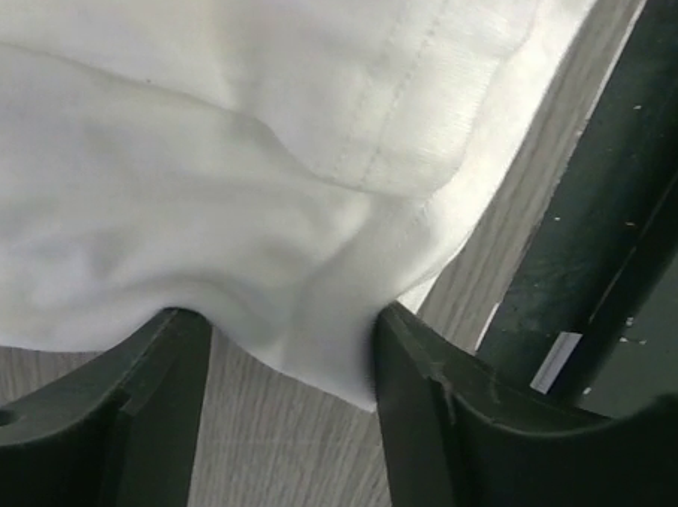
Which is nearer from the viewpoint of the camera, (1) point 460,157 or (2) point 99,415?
(2) point 99,415

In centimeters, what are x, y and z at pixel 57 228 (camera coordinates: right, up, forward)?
(-5.9, 0.5, 11.8)

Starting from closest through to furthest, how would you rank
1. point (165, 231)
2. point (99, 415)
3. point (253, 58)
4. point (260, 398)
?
1. point (99, 415)
2. point (253, 58)
3. point (165, 231)
4. point (260, 398)

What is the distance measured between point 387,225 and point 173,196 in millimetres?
44

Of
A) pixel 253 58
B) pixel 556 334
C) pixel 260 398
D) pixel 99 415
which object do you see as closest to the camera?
pixel 99 415

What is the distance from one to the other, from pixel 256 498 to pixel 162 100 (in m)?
0.149

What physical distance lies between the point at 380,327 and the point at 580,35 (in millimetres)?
74

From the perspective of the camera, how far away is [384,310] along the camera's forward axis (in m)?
0.131

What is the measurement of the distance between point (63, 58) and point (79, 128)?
0.045 ft

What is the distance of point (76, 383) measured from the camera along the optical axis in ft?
0.279

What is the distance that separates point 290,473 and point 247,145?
12.7 cm

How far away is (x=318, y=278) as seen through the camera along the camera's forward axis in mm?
129

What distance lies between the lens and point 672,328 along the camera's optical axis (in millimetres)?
181

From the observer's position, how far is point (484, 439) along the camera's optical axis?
63mm

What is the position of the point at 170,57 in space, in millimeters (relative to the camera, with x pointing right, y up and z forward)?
(-29, 34, 98)

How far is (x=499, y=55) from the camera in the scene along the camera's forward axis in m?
0.099

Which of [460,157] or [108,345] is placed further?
[108,345]

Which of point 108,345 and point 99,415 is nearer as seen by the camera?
point 99,415

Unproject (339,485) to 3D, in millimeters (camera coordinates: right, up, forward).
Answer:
(0, -80, 204)

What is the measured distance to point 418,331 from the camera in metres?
0.114

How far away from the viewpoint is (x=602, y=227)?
6.96 inches

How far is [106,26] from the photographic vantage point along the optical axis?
0.094 m

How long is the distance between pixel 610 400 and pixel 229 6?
17.1 centimetres
